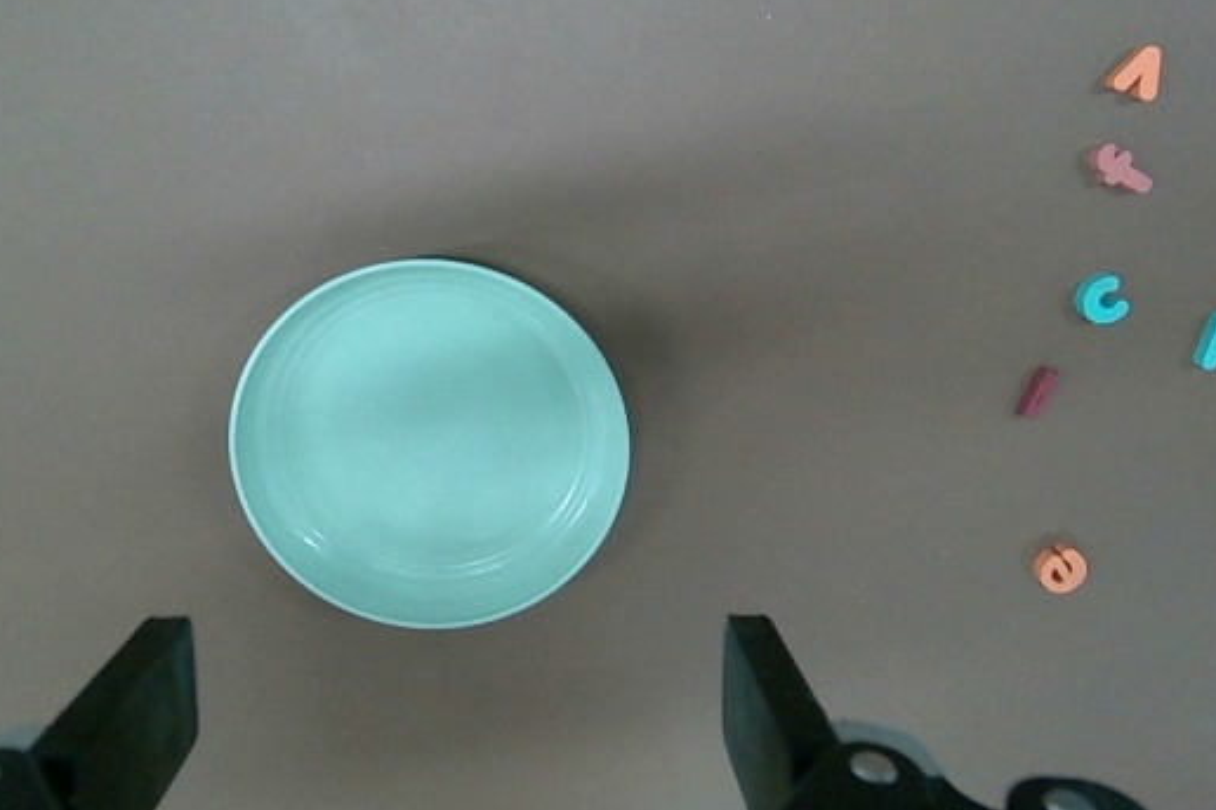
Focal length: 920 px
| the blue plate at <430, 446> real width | 19.7 cm |
